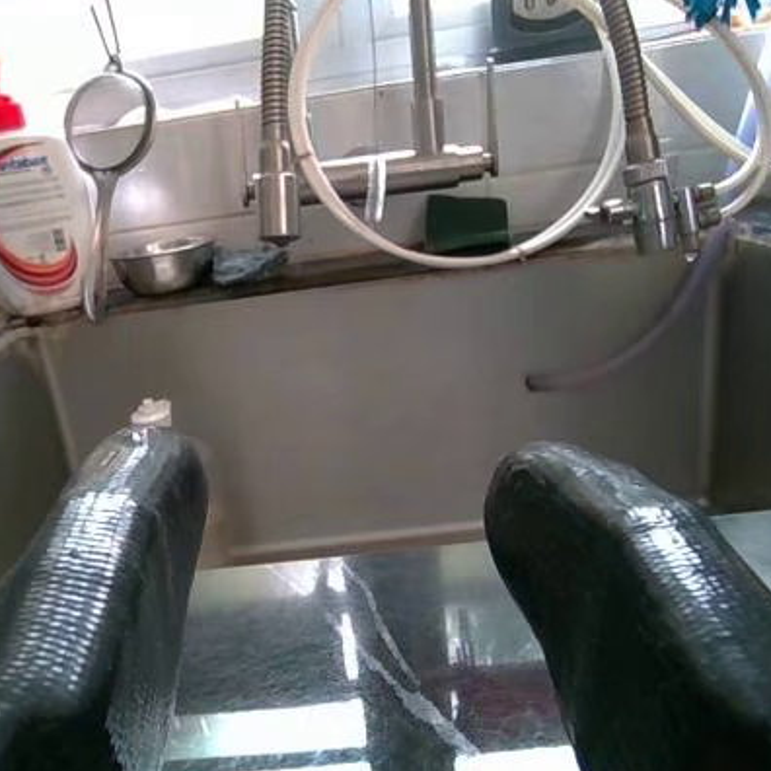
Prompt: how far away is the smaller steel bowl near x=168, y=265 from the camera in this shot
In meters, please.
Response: 0.592 meters

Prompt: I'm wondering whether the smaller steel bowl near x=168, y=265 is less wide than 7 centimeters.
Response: yes

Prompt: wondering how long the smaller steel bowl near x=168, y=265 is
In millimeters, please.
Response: 70 millimeters

